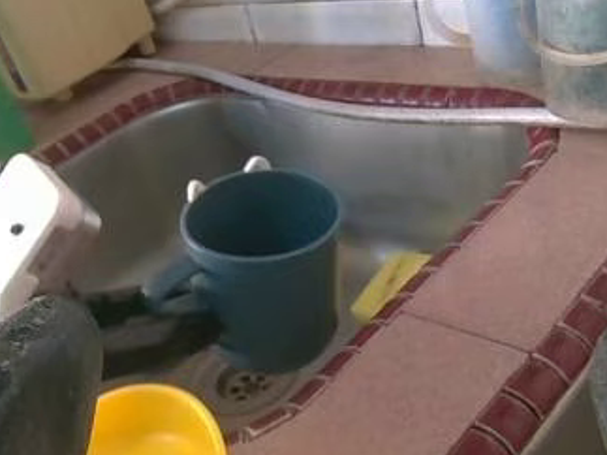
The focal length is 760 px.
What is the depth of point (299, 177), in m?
0.41
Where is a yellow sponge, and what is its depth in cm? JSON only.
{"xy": [389, 271], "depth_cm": 57.7}
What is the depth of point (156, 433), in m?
0.22
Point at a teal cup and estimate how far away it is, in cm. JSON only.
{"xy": [256, 266], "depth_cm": 36.2}
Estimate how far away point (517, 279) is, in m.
0.33
